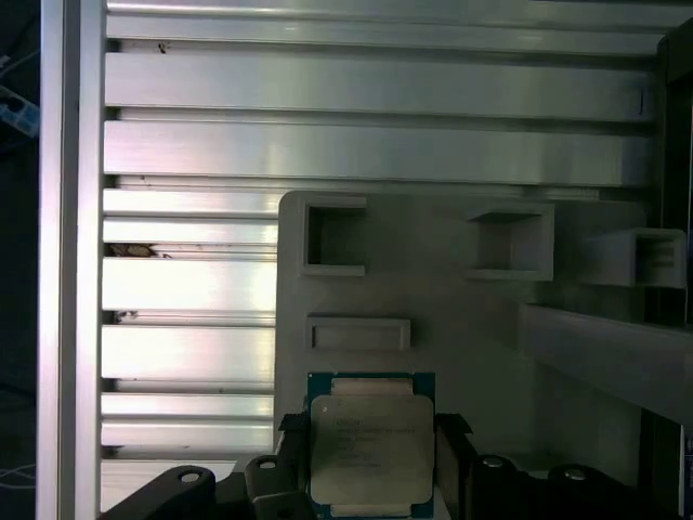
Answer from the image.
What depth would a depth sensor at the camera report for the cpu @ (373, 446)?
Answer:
140 millimetres.
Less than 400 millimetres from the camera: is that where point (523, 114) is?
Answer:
Yes.
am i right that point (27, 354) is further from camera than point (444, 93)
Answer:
Yes.
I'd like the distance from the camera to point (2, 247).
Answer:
1031 millimetres.
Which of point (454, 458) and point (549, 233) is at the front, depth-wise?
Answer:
Point (454, 458).
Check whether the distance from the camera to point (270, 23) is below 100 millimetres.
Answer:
No.
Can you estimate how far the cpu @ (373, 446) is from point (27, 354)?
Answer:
1211 millimetres.
